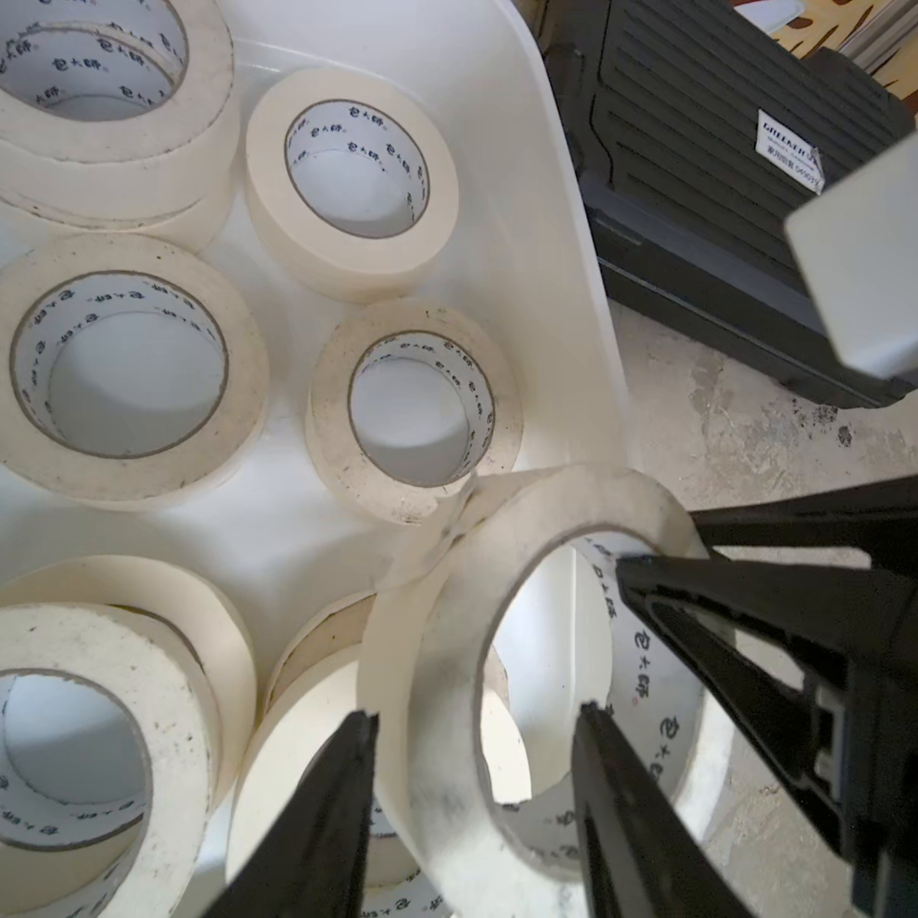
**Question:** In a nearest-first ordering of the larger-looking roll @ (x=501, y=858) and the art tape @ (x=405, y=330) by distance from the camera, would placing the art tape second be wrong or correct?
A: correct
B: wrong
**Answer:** A

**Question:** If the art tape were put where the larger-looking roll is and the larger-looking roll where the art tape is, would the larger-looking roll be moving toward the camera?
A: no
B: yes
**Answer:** A

